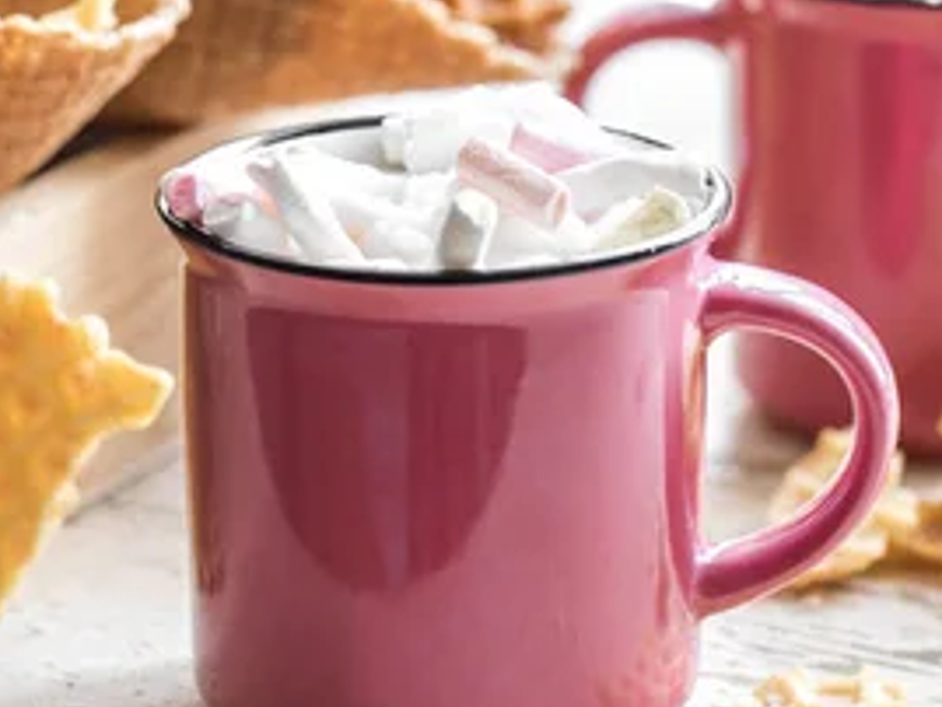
What's the distance from my viewpoint to point (236, 488)?
a) 0.172 m
b) 0.451 m
c) 0.731 m
d) 0.278 m
c)
Please report the distance between the lens and the pink mug at (481, 498).
a) 1.107 m
b) 0.715 m
b)
Report the depth value at the pile of marshmallows at (446, 190).
a) 0.730 m
b) 1.484 m
c) 1.041 m
d) 2.115 m
a)
Report the depth value at point (660, 425).
a) 0.729 m
b) 0.317 m
c) 0.481 m
d) 1.104 m
a)
What's the depth to point (901, 5)?
a) 0.826 m
b) 0.464 m
a)
How far from the camera would you say point (467, 285) is?
a) 1.476 m
b) 0.704 m
b)
Taking depth into account, what's the distance between the pink mug at (481, 498) and the pile of marshmallows at (446, 190)?
a) 0.005 m
b) 0.023 m
c) 0.048 m
d) 0.011 m
c)
